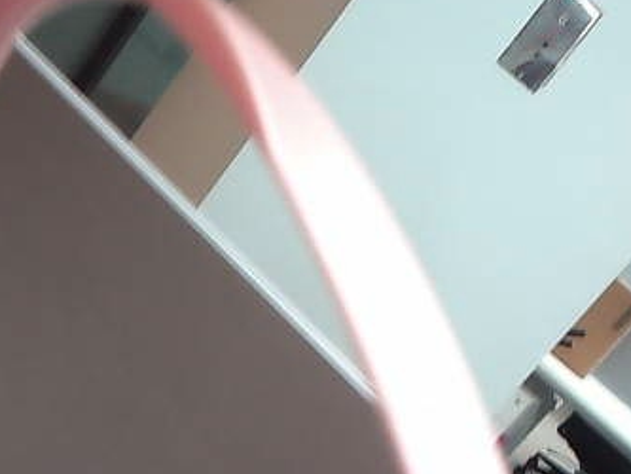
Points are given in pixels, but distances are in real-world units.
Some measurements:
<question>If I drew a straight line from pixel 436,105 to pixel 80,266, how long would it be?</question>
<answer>1.35 m</answer>
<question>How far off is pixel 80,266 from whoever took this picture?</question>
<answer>0.57 m</answer>
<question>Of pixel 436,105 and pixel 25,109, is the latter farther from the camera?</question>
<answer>no</answer>
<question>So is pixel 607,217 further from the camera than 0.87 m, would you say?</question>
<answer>yes</answer>
